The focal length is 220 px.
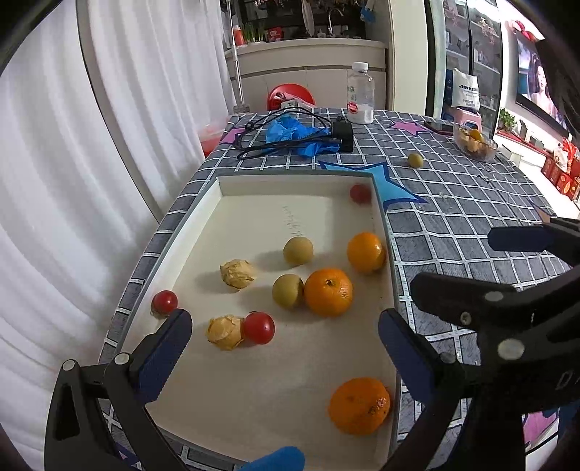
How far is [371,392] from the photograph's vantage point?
104mm

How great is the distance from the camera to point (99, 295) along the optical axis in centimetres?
42.8

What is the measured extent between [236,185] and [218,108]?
133.6 cm

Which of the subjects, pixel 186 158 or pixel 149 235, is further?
pixel 186 158

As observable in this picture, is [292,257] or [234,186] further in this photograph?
[234,186]

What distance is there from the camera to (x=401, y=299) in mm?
174

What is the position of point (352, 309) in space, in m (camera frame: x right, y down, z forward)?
(0.056, 0.052, 0.173)

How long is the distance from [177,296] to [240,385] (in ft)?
0.357

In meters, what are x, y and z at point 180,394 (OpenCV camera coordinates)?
(-0.084, 0.118, 0.137)

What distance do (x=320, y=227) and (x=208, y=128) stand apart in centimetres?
119.6

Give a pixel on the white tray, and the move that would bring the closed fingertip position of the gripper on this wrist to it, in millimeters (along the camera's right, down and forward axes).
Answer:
(196, 217), offset (-105, -70, 120)

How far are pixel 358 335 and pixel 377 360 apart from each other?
0.084 ft

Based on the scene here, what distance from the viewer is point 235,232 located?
0.252m

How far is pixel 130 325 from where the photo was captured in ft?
0.486

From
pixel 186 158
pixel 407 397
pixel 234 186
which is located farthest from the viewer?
pixel 186 158

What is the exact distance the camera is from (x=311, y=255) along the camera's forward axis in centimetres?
20.3

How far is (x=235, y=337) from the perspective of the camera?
0.491 feet

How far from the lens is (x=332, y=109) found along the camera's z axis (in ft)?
1.786
